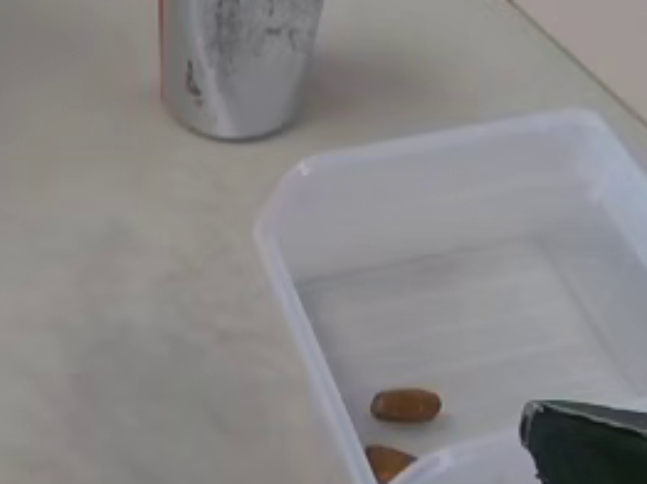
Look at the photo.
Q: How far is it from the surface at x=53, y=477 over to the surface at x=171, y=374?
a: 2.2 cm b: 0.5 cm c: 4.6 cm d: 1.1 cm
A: c
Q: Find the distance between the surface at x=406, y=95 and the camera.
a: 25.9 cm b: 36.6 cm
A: b
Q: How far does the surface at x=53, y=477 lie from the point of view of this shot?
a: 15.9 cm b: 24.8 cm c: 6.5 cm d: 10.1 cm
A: b
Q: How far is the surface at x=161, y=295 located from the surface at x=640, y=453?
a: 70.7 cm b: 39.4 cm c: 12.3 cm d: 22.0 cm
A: d
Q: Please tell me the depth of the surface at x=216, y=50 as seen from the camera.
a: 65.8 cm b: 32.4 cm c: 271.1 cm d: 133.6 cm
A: b
